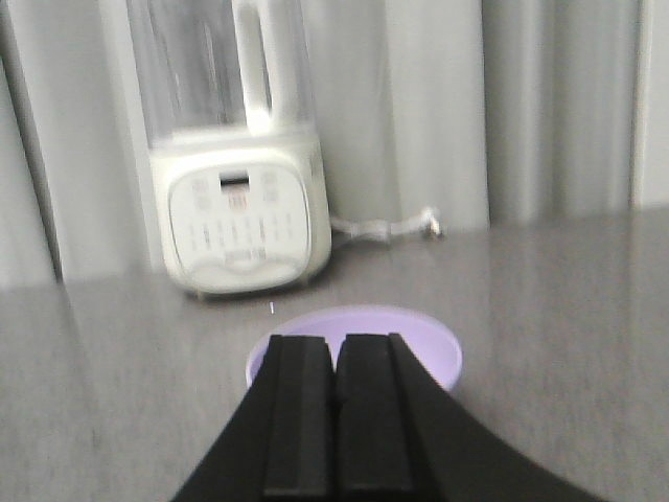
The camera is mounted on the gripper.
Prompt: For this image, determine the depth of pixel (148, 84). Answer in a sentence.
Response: Looking through the camera, pixel (148, 84) is about 61.7 centimeters away.

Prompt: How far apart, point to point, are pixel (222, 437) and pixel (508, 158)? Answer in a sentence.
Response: Taking depth into account, pixel (222, 437) and pixel (508, 158) are 77.3 centimeters apart.

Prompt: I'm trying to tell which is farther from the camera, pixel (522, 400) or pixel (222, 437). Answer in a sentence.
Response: Of the pair pixel (522, 400) and pixel (222, 437), the one farther out is pixel (522, 400).

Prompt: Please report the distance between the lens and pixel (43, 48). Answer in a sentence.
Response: The distance between the lens and pixel (43, 48) is 67.0 centimeters.

